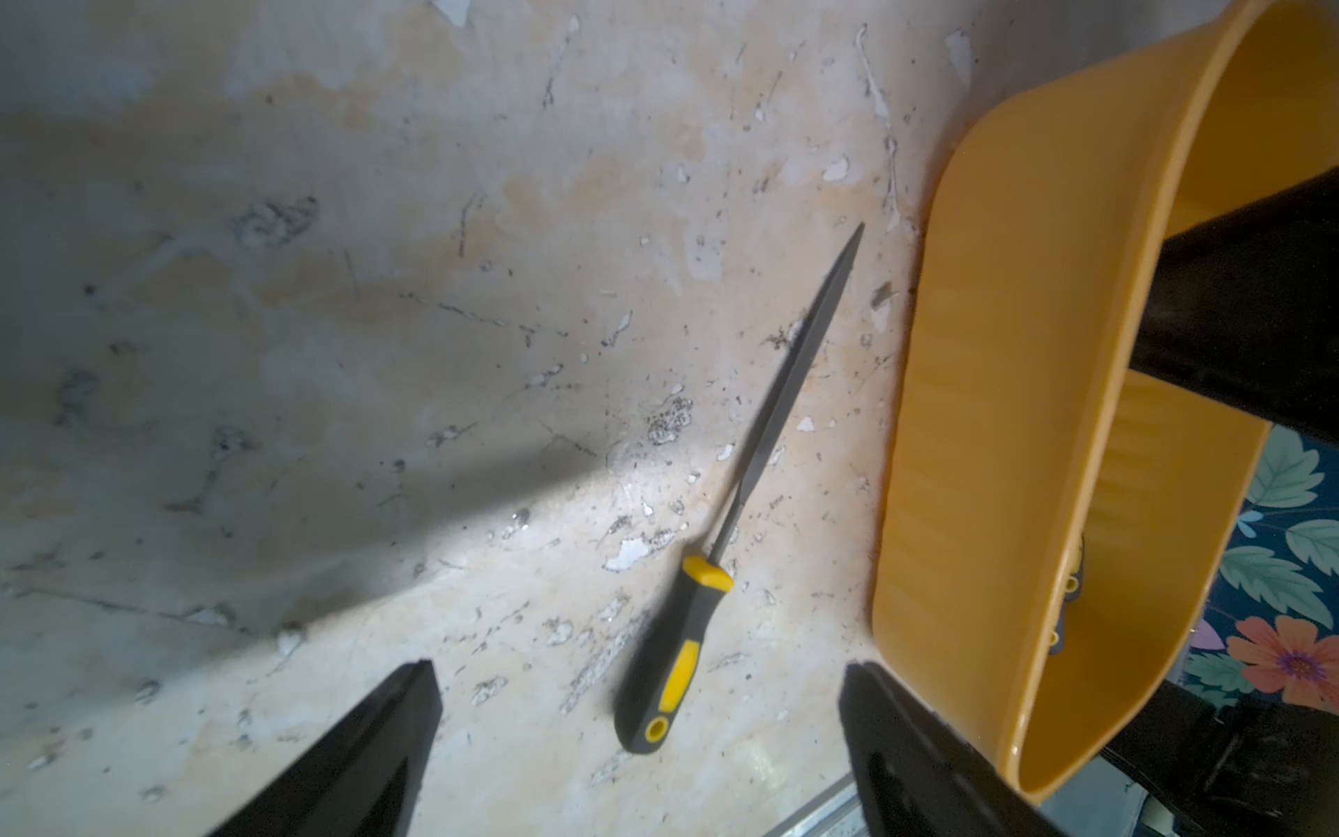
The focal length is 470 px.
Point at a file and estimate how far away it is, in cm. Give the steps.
Pixel: (791, 377)
Edges: (627, 750), (851, 234)
Apparent size = √((851 − 627)² + (750 − 234)²) = 563 px
True size ≈ 17.0 cm
Distance from the camera = focal length × true size ÷ apparent size = 470 × 17.0 ÷ 563 = 14.2 cm
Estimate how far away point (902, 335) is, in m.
0.178
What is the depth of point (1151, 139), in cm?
10.8
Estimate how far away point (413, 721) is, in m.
0.078
